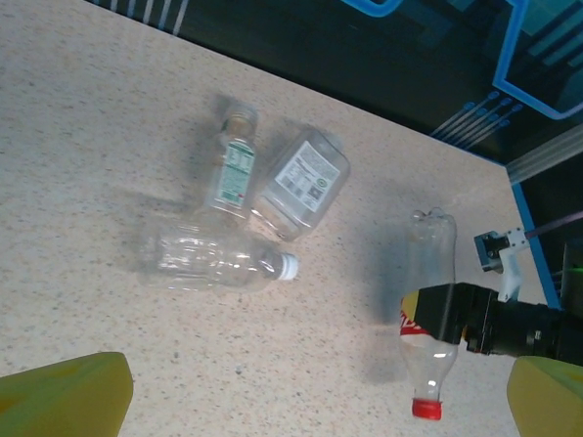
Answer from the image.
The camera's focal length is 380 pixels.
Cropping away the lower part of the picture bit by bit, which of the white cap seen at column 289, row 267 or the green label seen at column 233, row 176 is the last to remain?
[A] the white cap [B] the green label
[B] the green label

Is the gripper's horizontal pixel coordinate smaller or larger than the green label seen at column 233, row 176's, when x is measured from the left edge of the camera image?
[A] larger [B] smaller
[A] larger

